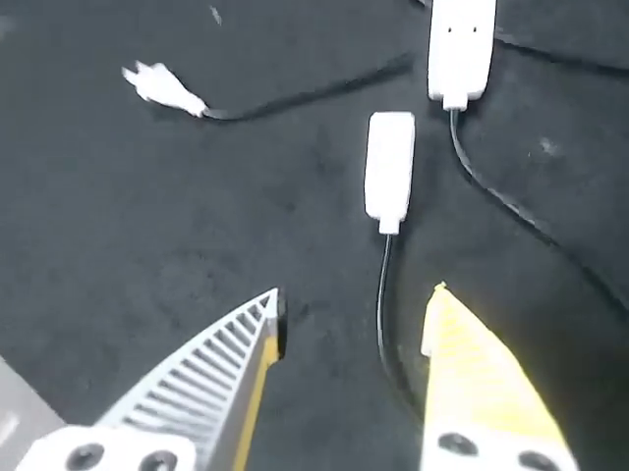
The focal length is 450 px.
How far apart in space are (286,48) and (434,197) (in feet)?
0.397

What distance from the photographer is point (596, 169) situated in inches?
8.32

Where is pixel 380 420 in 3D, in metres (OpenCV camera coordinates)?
(0.037, 0.091, 0.215)

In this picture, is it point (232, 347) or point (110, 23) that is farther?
point (110, 23)

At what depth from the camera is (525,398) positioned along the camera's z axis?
8.5 cm

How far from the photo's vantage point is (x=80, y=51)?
0.290 meters

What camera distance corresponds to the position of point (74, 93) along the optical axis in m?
0.285

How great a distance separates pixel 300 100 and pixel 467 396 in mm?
197

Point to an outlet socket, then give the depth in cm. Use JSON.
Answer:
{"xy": [390, 162], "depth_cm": 20.4}

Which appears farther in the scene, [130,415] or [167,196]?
[167,196]

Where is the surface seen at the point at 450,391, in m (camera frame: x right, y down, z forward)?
(0.030, 0.032, 0.090)

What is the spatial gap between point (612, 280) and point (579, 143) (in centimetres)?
6.6

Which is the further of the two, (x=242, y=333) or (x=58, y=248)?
(x=58, y=248)

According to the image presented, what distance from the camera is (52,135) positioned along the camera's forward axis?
284 mm

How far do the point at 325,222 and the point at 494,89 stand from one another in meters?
0.109

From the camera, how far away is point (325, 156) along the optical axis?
242mm

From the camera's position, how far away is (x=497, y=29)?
0.233 metres

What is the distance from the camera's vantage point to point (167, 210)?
25.8 centimetres
